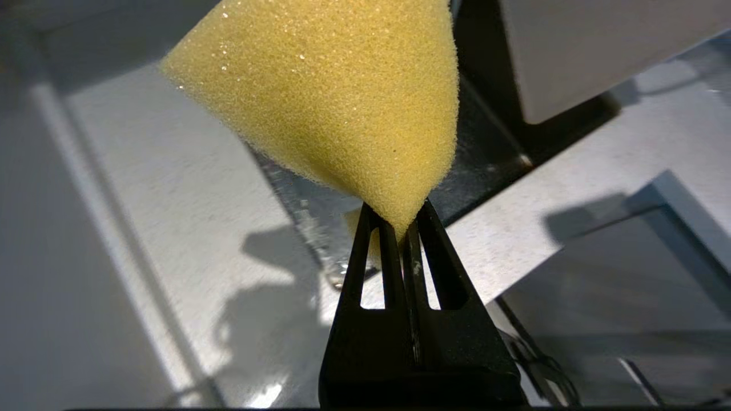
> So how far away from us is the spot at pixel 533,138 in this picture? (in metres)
0.539 metres
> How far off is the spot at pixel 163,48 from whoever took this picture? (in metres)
0.521 metres
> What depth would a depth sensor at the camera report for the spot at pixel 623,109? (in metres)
0.518 metres
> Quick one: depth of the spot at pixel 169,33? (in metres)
0.531 metres
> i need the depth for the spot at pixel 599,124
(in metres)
0.509 metres
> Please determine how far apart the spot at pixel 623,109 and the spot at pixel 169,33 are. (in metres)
0.654 metres
